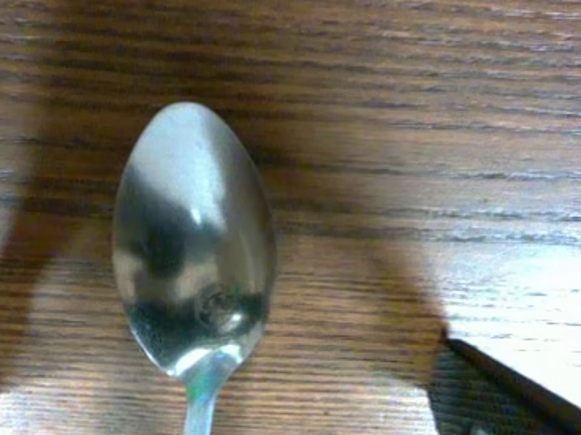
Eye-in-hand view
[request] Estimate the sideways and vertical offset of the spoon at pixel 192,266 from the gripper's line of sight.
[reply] 0.002 metres left and 0.028 metres up.
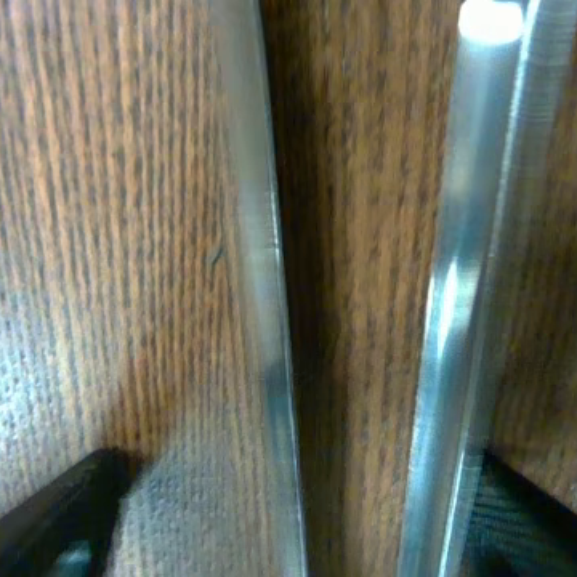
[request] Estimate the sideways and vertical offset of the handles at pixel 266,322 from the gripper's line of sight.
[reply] 0.003 metres left and 0.030 metres up.
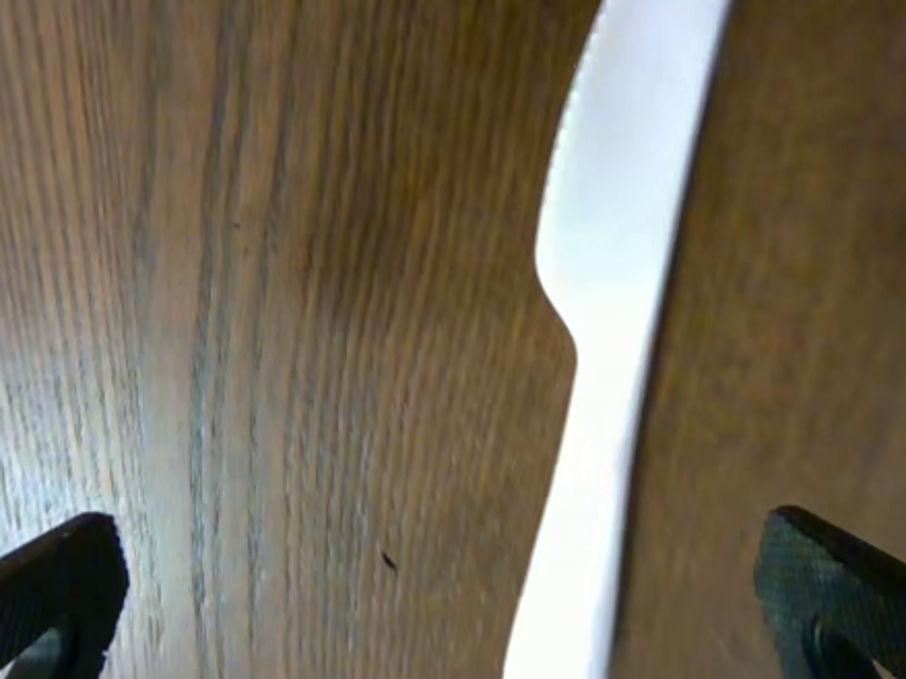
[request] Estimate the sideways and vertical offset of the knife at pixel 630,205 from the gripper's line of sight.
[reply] 0.032 metres right and 0.038 metres up.
